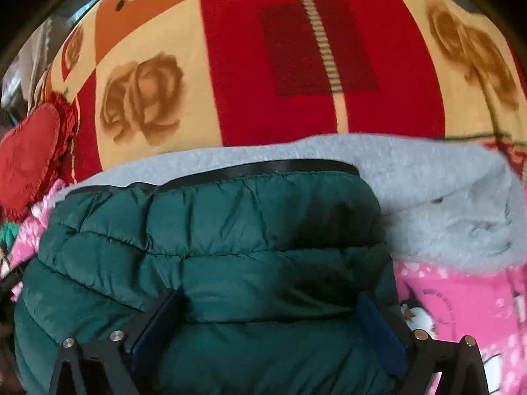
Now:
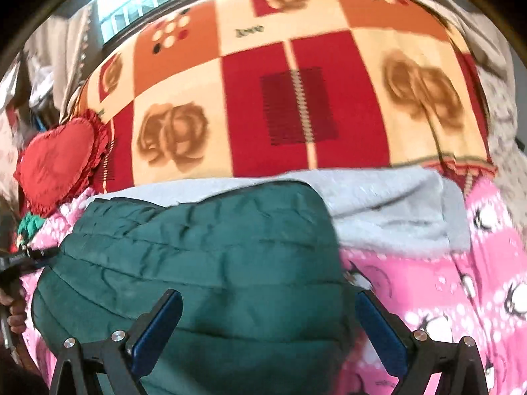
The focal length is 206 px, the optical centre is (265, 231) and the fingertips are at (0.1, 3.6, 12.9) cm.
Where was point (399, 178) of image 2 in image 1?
[467, 159]
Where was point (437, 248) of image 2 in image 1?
[501, 261]
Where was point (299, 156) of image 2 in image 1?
[322, 114]
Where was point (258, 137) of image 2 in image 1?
[259, 89]
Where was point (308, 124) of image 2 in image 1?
[333, 68]
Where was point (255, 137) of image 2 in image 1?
[253, 88]
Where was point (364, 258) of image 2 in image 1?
[422, 277]
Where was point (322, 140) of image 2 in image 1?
[355, 93]
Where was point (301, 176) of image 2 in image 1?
[329, 145]
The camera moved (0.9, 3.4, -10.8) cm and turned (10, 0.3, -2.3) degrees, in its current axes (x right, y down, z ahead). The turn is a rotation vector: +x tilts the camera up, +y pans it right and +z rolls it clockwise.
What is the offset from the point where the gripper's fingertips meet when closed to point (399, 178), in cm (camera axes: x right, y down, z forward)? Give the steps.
Match in image 1: (467, 159)
Lens distortion: too large to triangulate
Estimated depth ≈ 24.3 cm
Right of the camera ≈ 19.1 cm
Down from the camera ≈ -7.6 cm
From the fingertips = (right, down, depth) − fingertips = (19.1, -7.6, 24.3) − (0.1, 3.6, 12.9) = (19.0, -11.2, 11.4) cm
Between the fingers? no
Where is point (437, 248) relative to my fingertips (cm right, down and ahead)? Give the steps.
Match in image 1: (501, 261)
Lens distortion: too large to triangulate
Estimated depth ≈ 19.5 cm
Right of the camera ≈ 22.1 cm
Down from the camera ≈ 2.1 cm
From the fingertips = (right, down, depth) − fingertips = (22.1, 2.1, 19.5) − (0.1, 3.6, 12.9) = (22.0, -1.5, 6.6) cm
Between the fingers? no
